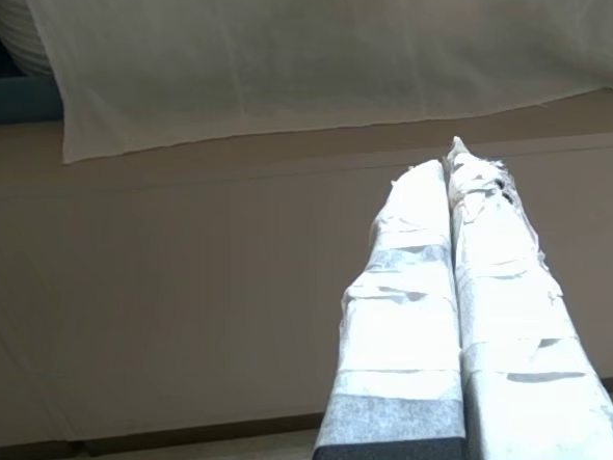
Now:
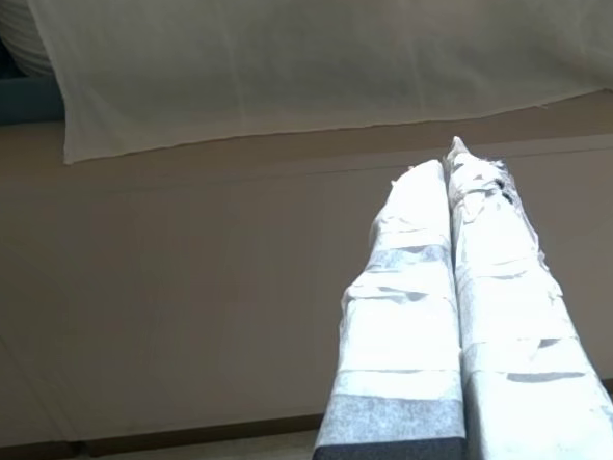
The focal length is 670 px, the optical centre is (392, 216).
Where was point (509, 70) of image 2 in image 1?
[509, 68]
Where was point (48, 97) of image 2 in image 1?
[47, 96]
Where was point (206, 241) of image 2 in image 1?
[205, 240]
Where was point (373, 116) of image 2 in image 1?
[373, 115]
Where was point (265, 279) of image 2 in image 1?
[265, 279]
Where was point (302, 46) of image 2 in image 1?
[302, 45]
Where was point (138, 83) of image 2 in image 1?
[137, 82]
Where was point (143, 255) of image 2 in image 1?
[143, 255]
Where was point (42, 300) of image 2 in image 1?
[41, 300]
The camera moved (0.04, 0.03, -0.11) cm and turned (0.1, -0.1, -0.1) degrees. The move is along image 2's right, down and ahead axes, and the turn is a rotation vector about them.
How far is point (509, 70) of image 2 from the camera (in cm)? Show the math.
Match in image 1: (509, 68)
Lens distortion: small
Without the rotation = (509, 68) rotated by (-0.1, 0.1, 0.1) degrees = (510, 69)
Disparity in x = 510 − 509 = 1 px, too small to triangulate
Estimated depth ≈ 56.1 cm
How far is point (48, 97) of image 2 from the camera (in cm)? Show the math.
Match in image 1: (47, 96)
Lens distortion: small
Without the rotation = (47, 96) rotated by (-0.1, 0.1, 0.1) degrees = (49, 97)
Disparity in x = 49 − 48 = 1 px, too small to triangulate
Estimated depth ≈ 55.1 cm
